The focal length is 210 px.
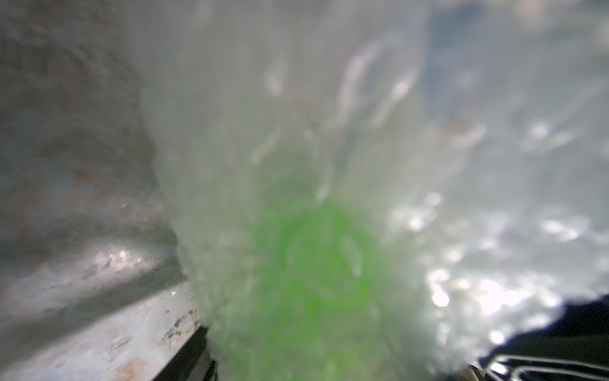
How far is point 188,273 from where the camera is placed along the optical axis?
89 mm

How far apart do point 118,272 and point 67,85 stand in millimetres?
57

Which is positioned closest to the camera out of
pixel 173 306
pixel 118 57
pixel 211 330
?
pixel 118 57

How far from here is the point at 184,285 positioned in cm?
9.6

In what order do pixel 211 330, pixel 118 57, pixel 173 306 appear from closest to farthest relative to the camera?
pixel 118 57
pixel 211 330
pixel 173 306

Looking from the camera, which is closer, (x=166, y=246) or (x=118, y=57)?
(x=118, y=57)

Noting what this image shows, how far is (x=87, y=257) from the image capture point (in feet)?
0.219

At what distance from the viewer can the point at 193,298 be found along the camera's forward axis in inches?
3.84

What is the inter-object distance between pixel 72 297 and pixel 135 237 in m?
0.024

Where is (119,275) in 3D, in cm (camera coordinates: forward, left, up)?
(7.5, 6.4, -2.7)

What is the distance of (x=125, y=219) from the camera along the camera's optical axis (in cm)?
7.0

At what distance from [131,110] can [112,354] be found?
9.2 centimetres

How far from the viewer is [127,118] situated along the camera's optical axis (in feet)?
0.198

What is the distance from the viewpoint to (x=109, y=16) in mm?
51

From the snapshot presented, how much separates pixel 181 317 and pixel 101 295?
0.126 feet

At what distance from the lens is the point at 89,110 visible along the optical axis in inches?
2.14

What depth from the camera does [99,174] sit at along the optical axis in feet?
0.199

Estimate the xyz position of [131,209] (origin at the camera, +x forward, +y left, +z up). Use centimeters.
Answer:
(7.0, 5.6, -0.5)

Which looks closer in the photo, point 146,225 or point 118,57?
point 118,57

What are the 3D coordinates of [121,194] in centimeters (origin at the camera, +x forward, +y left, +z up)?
(6.6, 5.6, -0.1)

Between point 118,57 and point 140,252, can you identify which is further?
point 140,252
